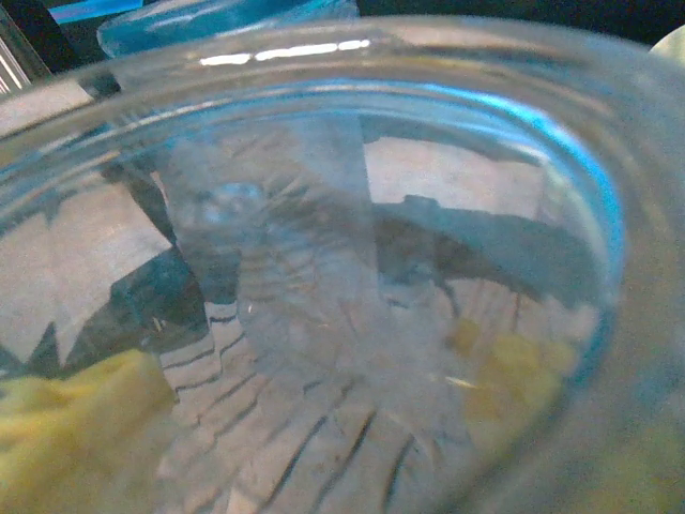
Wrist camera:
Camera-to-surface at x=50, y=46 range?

56.1 cm

